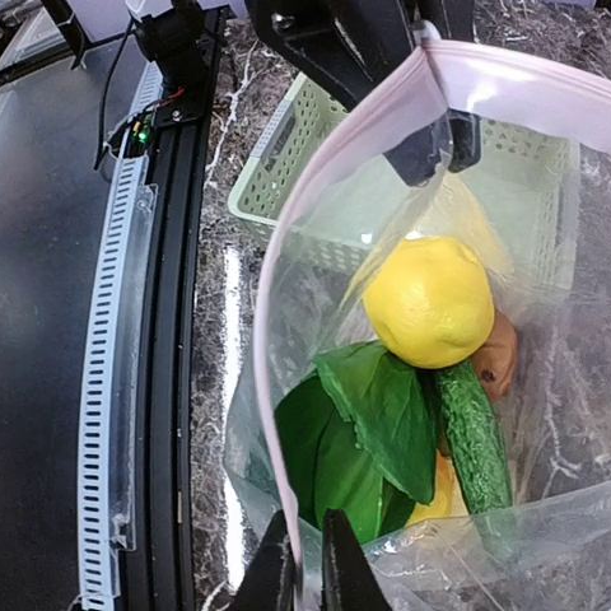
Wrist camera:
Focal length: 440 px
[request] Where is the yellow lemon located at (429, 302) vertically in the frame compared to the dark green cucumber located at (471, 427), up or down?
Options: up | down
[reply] up
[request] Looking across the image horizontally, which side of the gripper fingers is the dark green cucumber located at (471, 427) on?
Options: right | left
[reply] right
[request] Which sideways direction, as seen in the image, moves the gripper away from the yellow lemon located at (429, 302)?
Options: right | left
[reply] left
